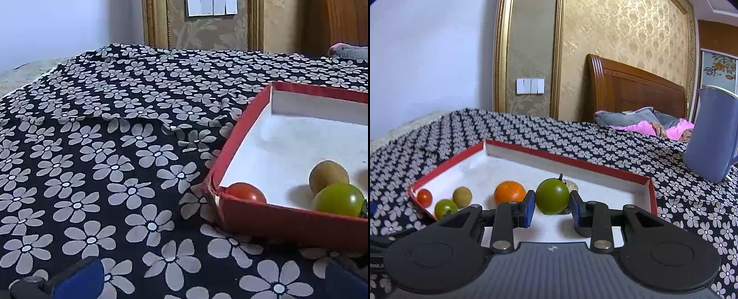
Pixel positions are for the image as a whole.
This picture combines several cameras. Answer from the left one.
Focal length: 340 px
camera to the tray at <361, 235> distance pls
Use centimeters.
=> The tray at <361, 235> sits about 15.9 cm away.
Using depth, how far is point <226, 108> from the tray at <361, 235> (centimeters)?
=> About 21.8 cm.
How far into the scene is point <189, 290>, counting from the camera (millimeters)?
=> I'd say 158 mm.
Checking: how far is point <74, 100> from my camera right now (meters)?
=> About 0.443 m from the camera.
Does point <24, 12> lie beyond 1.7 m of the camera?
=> no
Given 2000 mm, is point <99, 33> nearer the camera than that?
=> yes
